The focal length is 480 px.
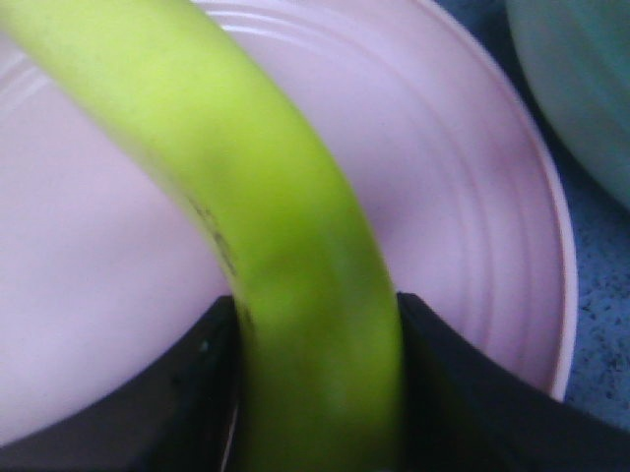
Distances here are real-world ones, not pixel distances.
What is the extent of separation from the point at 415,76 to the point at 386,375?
9.9 centimetres

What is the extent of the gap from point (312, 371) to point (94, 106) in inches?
2.76

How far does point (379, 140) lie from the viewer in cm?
15.4

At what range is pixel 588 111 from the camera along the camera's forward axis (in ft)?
0.397

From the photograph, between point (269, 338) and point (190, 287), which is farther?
point (190, 287)

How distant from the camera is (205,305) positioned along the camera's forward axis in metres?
0.138

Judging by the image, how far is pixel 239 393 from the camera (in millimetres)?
99

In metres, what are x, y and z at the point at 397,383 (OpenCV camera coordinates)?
(0.016, 0.033, 0.096)

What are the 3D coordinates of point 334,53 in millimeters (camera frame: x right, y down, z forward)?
(6, -54, 161)

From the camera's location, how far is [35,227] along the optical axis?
0.143 m

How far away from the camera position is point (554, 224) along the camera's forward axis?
13.6 centimetres

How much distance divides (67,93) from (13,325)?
0.228 ft

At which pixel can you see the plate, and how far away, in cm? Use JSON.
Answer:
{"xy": [463, 196], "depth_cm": 14.6}

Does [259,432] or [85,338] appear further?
[85,338]

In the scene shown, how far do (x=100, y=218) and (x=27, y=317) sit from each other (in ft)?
0.109

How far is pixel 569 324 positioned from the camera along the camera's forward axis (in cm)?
12.8

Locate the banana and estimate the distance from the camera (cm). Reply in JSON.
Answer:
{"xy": [257, 196], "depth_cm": 9.2}

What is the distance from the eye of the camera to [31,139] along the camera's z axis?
151mm
